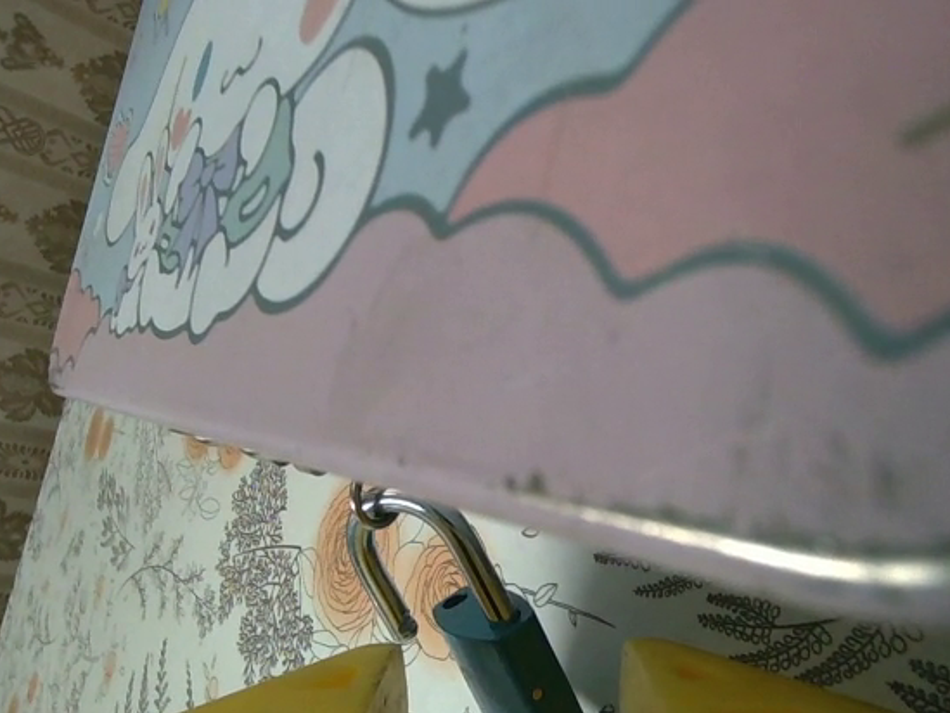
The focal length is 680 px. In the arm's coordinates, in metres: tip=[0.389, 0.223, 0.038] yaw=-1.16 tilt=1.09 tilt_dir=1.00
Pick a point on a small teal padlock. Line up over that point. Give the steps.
Small teal padlock: pixel (521, 696)
Spot straight below the gripper: (513, 672)
Gap right in the picture ≈ 0.002 m
Gap up in the picture ≈ -0.003 m
Picture right, in the arm's axes = (cos(yaw), sin(yaw)) = (cos(-1.16), sin(-1.16)) = (0.399, -0.917)
Picture up, in the arm's axes = (-sin(yaw), cos(yaw)) = (0.917, 0.399)
Move = gap right × picture right + gap up × picture up = 0.002 × (0.399, -0.917) + (-0.003) × (0.917, 0.399) = (-0.002, -0.003) m
New position = tip + move = (0.389, 0.223) + (-0.002, -0.003) = (0.387, 0.220) m
Distance to move = √((-0.002)² + (-0.003)²) = 0.004 m
Lined up already (within 0.02 m)? 0.004 < 0.02, so yes
